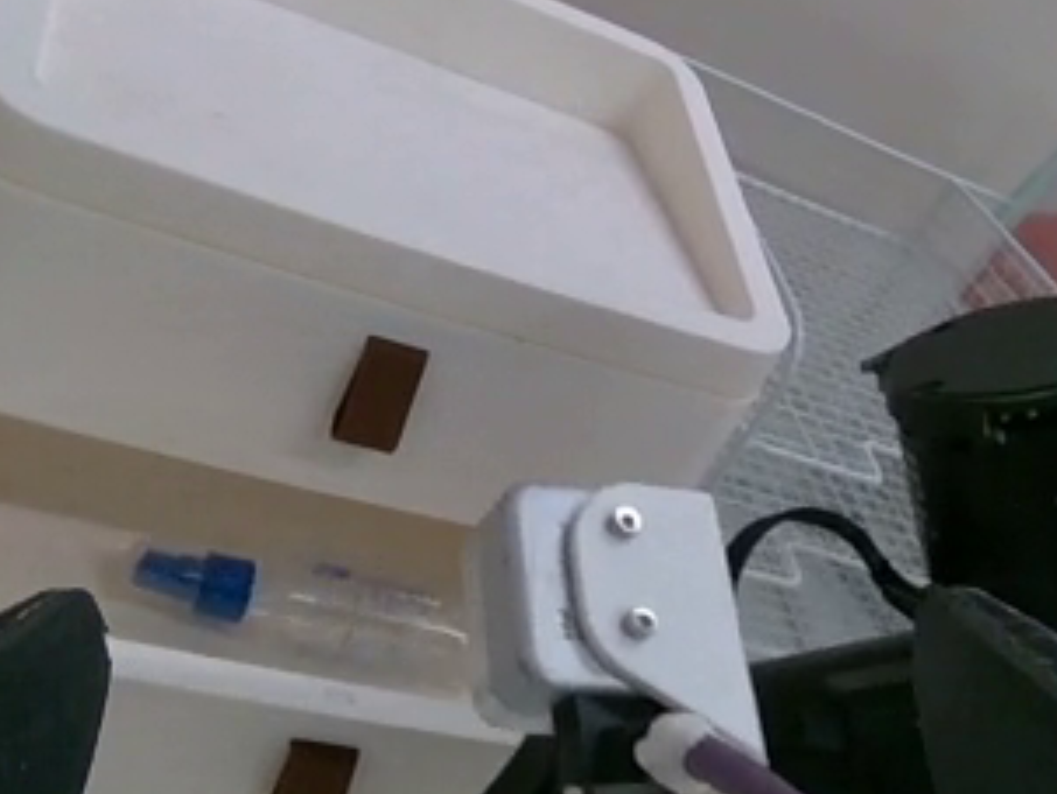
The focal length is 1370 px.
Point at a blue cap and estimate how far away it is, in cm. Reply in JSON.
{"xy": [211, 585], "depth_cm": 46.7}
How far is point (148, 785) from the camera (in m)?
0.384
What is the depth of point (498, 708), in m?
0.241
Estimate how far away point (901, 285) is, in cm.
83.8
